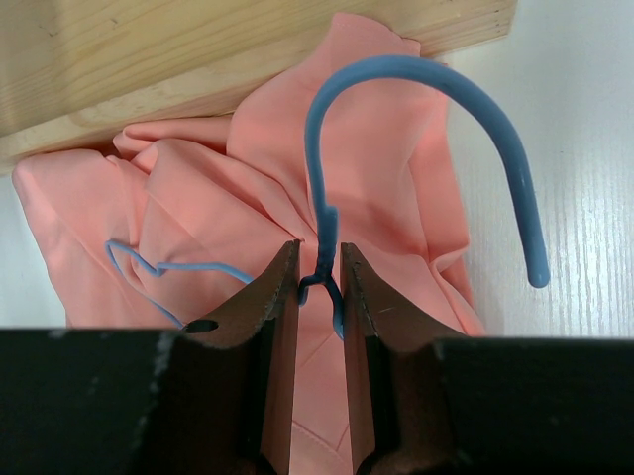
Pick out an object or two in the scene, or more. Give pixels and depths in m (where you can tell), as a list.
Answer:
- hook (436, 79)
- skirt (199, 188): 0.236 m

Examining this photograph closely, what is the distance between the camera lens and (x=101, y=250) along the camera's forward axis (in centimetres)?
28.9

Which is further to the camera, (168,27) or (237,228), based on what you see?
(168,27)

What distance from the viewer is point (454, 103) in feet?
0.76

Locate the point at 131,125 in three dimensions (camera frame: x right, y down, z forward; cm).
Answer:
(-13.1, -7.9, 26.5)

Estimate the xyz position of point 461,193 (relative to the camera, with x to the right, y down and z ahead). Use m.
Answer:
(0.086, -0.029, 0.237)

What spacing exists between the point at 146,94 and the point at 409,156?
0.17 metres

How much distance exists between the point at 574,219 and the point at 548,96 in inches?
2.77

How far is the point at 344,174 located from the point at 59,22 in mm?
300

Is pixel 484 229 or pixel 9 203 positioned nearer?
pixel 484 229

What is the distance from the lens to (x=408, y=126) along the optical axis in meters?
0.20

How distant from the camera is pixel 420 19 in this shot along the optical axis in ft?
0.60

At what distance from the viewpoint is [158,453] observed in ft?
0.12

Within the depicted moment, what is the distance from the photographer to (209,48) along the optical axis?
27.9 centimetres

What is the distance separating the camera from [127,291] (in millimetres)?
289

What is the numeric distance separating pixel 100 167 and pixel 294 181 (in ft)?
0.47

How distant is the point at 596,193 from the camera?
21.2 cm

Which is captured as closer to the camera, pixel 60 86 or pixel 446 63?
pixel 446 63
